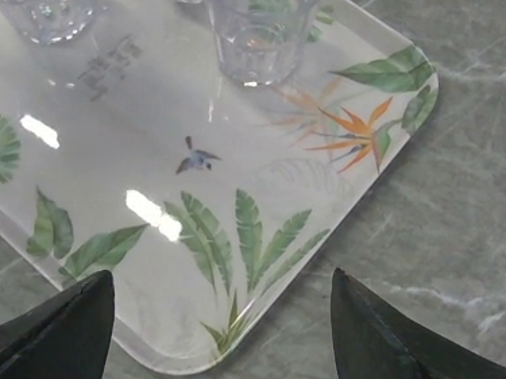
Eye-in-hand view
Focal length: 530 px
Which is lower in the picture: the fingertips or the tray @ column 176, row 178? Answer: the fingertips
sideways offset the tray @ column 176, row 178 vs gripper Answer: left 4.1 cm
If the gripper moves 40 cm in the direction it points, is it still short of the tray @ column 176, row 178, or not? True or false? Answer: false
